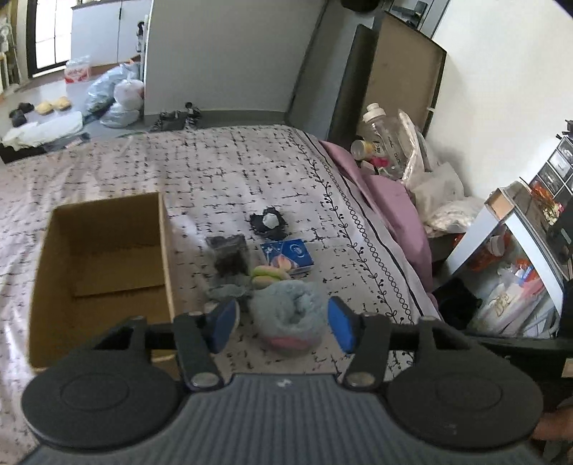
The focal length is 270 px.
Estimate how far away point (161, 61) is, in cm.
105.5
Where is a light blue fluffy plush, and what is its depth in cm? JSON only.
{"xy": [287, 309], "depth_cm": 28.5}
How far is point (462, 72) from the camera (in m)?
0.614
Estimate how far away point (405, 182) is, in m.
0.583
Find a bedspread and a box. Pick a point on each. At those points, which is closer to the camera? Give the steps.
Bedspread: pixel (215, 176), depth ≈ 48.8 cm
Box: pixel (293, 250), depth ≈ 39.7 cm
Depths: 39.7 < 48.8
Answer: box
